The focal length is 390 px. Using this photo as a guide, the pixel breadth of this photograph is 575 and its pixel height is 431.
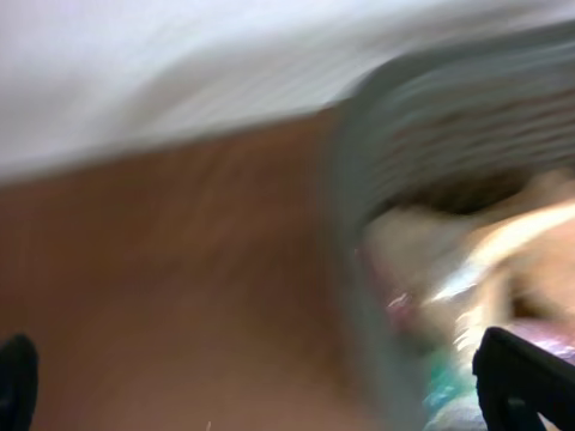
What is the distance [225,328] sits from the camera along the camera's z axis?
17.07 inches

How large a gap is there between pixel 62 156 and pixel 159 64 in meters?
0.193

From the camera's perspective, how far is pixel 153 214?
0.477m

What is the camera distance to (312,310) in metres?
0.436

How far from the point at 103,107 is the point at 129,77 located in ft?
0.171

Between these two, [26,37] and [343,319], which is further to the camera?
[343,319]

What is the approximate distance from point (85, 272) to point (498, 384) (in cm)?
47.2

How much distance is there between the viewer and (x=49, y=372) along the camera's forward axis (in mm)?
427

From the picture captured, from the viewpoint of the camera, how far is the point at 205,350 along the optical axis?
0.427 m

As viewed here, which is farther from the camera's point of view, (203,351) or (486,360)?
(203,351)

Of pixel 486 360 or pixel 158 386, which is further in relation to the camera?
pixel 158 386

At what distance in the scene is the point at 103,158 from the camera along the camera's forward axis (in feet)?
1.588

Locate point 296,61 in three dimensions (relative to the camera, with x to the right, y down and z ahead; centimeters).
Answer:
(0.9, -15.8, 40.0)

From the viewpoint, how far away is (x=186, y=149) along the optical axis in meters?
0.501

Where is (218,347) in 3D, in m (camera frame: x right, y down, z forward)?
(-0.076, 0.146, 0.428)

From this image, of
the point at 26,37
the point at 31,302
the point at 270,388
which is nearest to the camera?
the point at 26,37

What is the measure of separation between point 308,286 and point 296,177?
0.134 metres

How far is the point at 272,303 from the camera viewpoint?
44.0cm

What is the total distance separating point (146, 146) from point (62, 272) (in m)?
0.182

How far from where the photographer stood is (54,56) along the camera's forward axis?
0.318 metres

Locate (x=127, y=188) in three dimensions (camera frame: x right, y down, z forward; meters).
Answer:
(-0.203, -0.034, 0.489)

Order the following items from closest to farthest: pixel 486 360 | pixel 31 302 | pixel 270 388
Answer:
pixel 486 360, pixel 270 388, pixel 31 302

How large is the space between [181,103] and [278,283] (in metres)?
0.226
